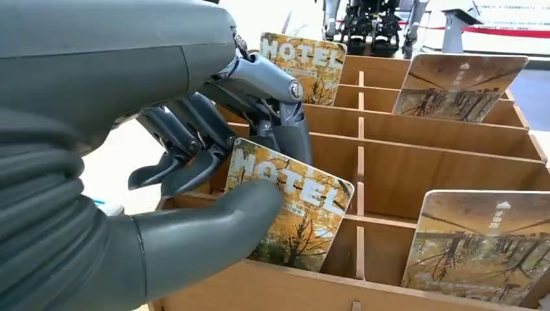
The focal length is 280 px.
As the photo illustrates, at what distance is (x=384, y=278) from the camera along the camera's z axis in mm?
140

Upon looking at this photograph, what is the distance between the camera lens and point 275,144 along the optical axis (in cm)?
12.5

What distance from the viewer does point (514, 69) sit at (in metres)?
0.161
